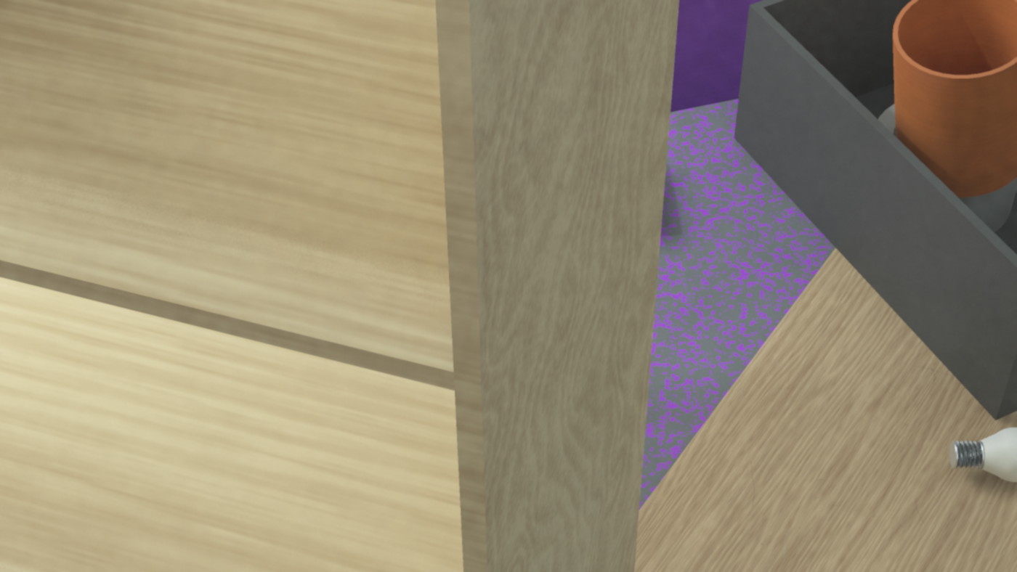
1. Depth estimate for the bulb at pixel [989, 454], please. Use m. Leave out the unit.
1.008
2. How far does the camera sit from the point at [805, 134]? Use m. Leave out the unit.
1.146
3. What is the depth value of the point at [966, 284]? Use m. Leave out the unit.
1.033
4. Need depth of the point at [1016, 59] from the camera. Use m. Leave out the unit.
1.035
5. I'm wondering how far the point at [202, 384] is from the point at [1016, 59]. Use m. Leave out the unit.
0.551
